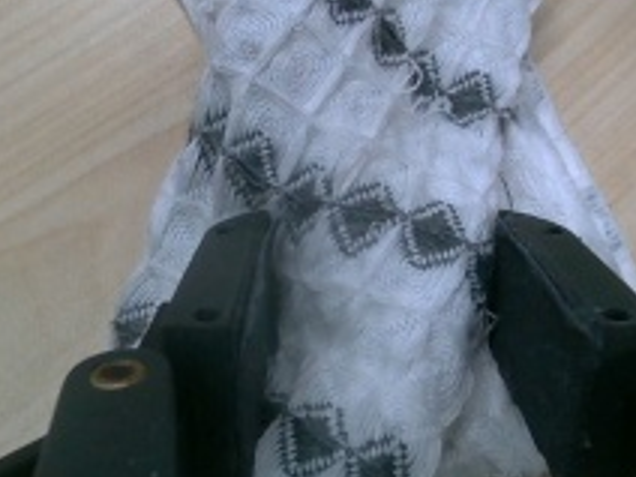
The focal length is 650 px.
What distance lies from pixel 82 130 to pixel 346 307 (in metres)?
0.080

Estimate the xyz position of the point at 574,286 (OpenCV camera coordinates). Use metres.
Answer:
(0.030, 0.006, 0.076)

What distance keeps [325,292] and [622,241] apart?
62 millimetres

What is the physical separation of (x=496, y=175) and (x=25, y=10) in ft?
0.392

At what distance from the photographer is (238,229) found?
0.299 feet

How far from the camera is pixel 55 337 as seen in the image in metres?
0.121

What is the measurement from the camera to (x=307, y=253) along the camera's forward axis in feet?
0.304

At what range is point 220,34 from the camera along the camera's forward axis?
0.101 meters

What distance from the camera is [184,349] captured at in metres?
0.071

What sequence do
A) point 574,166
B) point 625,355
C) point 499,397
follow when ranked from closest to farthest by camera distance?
point 625,355 < point 499,397 < point 574,166

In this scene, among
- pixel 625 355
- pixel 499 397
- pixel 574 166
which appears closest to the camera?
pixel 625 355

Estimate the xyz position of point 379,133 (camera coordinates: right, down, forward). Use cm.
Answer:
(0.9, -1.6, 9.6)

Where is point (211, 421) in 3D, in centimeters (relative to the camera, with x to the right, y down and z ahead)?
(-1.2, 2.0, 7.2)

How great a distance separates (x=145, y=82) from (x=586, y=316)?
0.352 feet

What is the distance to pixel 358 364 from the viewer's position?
0.087 meters

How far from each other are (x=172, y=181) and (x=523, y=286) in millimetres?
64

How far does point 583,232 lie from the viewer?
0.105m

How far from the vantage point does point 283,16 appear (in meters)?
0.099

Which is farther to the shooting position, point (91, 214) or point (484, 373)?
point (91, 214)

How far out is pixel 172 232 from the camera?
0.106 metres

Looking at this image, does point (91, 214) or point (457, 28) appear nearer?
point (457, 28)

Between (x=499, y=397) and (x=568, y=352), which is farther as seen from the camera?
(x=499, y=397)
